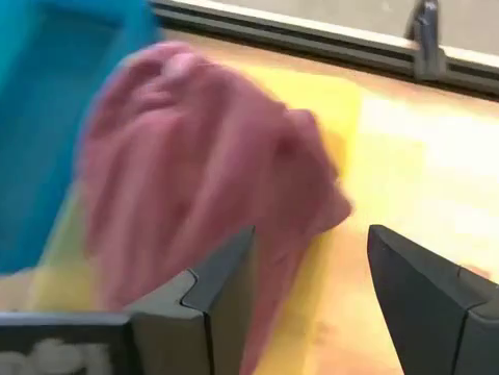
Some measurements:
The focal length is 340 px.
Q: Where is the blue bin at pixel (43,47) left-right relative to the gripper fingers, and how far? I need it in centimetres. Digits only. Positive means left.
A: 29.5
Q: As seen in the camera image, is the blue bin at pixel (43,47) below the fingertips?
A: no
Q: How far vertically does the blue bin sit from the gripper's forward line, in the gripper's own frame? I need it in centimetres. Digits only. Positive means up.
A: 7.3
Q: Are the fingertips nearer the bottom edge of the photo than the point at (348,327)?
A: no
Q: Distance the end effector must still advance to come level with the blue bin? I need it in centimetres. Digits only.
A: 32.2
